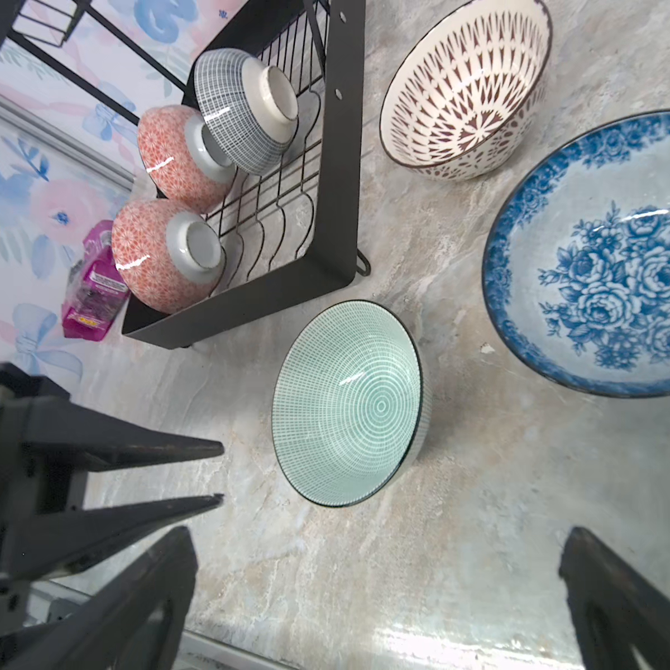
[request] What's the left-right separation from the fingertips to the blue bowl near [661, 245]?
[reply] 13.8 cm right
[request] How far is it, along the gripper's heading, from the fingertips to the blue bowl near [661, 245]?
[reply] Roughly 12.5 cm
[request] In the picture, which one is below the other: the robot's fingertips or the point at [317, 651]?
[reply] The point at [317, 651]
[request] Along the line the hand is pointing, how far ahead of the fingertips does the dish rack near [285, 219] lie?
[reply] Roughly 37.2 cm
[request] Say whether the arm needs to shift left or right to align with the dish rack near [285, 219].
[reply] Left
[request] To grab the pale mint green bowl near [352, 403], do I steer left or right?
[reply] Left
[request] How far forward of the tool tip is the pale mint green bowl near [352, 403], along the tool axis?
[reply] Roughly 16.4 cm
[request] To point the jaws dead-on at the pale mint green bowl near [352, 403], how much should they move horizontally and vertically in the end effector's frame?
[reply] 2.5 cm left and 7.7 cm down
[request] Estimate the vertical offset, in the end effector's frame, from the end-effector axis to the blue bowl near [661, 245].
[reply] 4.2 cm up
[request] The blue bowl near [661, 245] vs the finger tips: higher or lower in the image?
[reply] Higher
